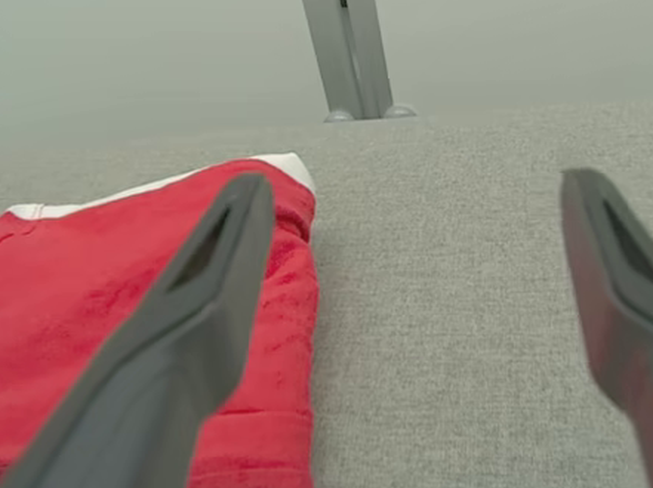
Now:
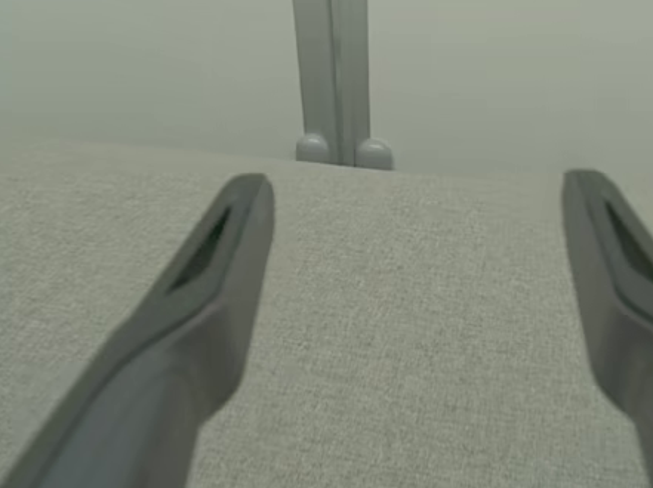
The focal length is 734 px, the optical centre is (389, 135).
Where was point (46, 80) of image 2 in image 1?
[73, 104]
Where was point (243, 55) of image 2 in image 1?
[259, 45]
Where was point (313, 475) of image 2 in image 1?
[417, 353]
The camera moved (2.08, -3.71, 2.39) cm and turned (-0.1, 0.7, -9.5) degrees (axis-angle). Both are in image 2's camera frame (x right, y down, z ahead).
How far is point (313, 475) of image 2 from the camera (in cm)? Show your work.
In image 1: (417, 353)
Lens distortion: small
With the camera's turn undone = (417, 353) rotated by (0.1, -0.7, 9.5) degrees = (372, 352)
Disparity in y = 352 − 475 = -123 px
Pixels from centre = 352 − 135 = 217 px
Depth = (focal length × move down − pixels from centre × move ahead) ÷ disparity = (734 × (-3.71) − 217 × 2.39) ÷ (-123) = (-2723.14 − 518.63) ÷ (-123) = -3241.77 ÷ (-123) = 26.4 cm
